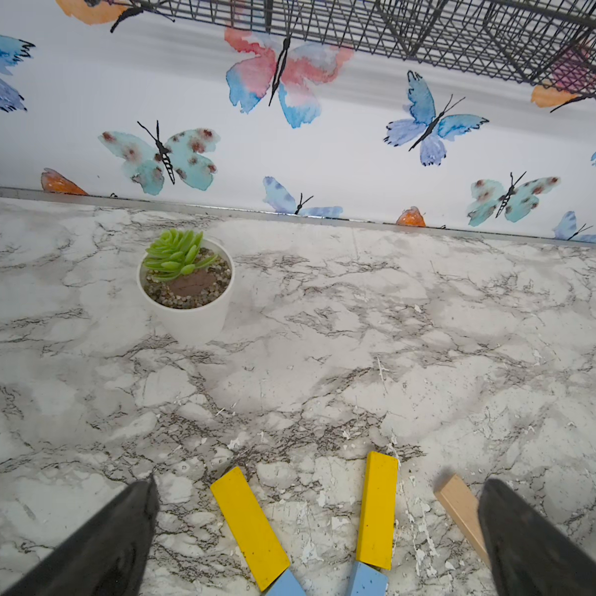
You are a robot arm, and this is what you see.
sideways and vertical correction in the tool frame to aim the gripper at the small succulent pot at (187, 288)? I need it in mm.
left 119mm and down 46mm
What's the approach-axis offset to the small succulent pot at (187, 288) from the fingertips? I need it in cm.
23.4cm
